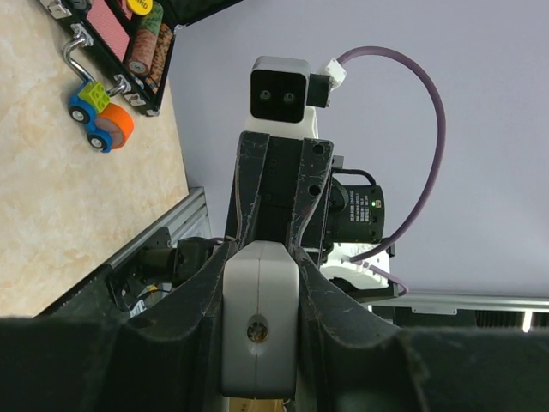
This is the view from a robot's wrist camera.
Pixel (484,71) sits 0.717 m from the camera.
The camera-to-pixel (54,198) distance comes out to 0.469 m.
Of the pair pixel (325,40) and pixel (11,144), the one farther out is pixel (325,40).
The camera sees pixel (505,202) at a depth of 0.803 m.
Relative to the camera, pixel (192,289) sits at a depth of 0.095 m.
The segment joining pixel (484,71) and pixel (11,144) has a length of 0.788 m.
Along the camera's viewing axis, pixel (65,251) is 0.485 m out.
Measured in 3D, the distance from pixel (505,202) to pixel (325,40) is 0.511 m.
